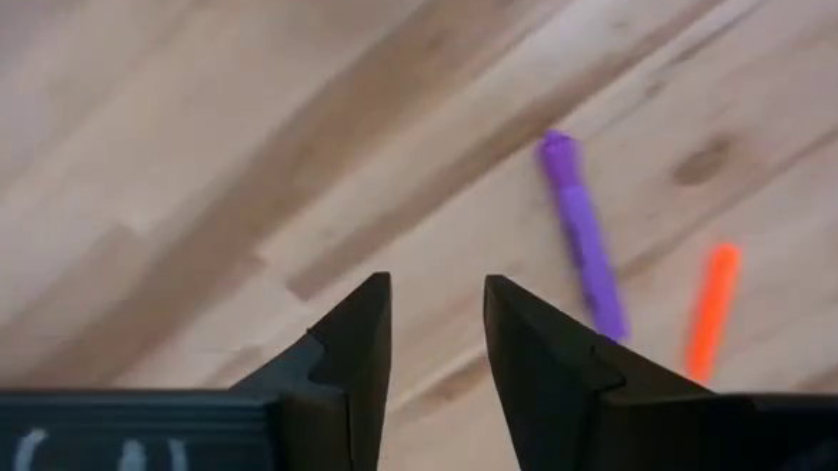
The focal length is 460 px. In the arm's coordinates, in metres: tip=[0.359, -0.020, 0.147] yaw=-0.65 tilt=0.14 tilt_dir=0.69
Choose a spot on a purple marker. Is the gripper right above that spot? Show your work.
Purple marker: pixel (560, 156)
Where the gripper would land: (414, 197)
Gap right in the picture ≈ 0.076 m
Gap up in the picture ≈ 0.022 m
Picture right, in the arm's axes = (cos(yaw), sin(yaw)) = (cos(-0.65), sin(-0.65)) = (0.796, -0.605)
Picture up, in the arm's axes = (-sin(yaw), cos(yaw)) = (0.605, 0.796)
Move = gap right × picture right + gap up × picture up = 0.076 × (0.796, -0.605) + 0.022 × (0.605, 0.796) = (0.074, -0.028) m
New position = tip + move = (0.359, -0.020) + (0.074, -0.028) = (0.433, -0.048) m
Distance to move = √(0.074² + (-0.028)²) = 0.079 m
Lined up (within 0.02 m)? 0.079 ≥ 0.02, so no
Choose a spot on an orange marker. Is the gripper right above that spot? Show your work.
Orange marker: pixel (715, 299)
Where the gripper would land: (414, 197)
Gap right in the picture ≈ 0.174 m
Gap up in the picture ≈ -0.060 m
Picture right, in the arm's axes = (cos(yaw), sin(yaw)) = (cos(-0.65), sin(-0.65)) = (0.796, -0.605)
Picture up, in the arm's axes = (-sin(yaw), cos(yaw)) = (0.605, 0.796)
Move = gap right × picture right + gap up × picture up = 0.174 × (0.796, -0.605) + (-0.060) × (0.605, 0.796) = (0.102, -0.153) m
New position = tip + move = (0.359, -0.020) + (0.102, -0.153) = (0.461, -0.173) m
Distance to move = √(0.102² + (-0.153)²) = 0.184 m
Lined up (within 0.02 m)? 0.184 ≥ 0.02, so no
